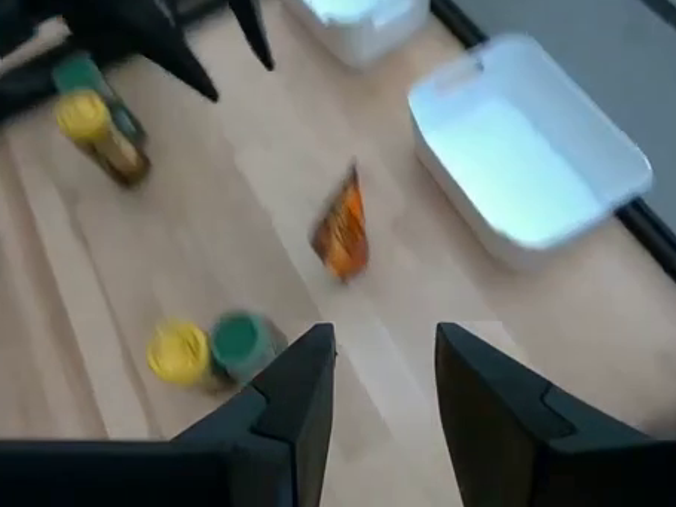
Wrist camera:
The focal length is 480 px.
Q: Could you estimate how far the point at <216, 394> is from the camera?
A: around 45.7 cm
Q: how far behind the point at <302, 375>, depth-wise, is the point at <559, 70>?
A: around 37.0 cm
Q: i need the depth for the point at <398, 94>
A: around 55.7 cm
